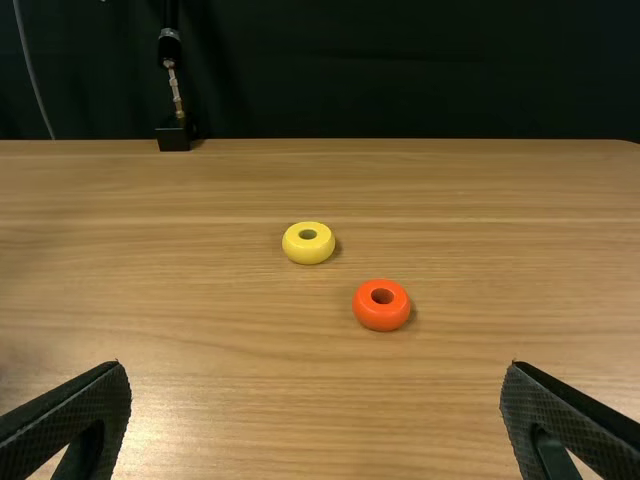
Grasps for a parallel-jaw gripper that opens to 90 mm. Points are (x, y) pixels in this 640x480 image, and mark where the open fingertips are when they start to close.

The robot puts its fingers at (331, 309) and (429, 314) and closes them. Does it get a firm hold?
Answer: Yes

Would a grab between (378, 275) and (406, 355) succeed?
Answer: Yes

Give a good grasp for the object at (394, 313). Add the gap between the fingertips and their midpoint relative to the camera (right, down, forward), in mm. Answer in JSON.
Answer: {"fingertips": [[339, 305], [422, 318]], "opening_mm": 64, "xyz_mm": [51, 54, 301]}

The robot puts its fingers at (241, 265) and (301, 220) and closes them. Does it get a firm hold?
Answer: No

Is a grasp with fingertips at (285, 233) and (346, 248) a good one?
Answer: Yes

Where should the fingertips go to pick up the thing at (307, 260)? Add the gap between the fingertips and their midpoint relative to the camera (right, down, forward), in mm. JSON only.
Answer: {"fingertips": [[271, 250], [345, 248]], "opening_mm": 70, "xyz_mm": [-5, 7, 367]}

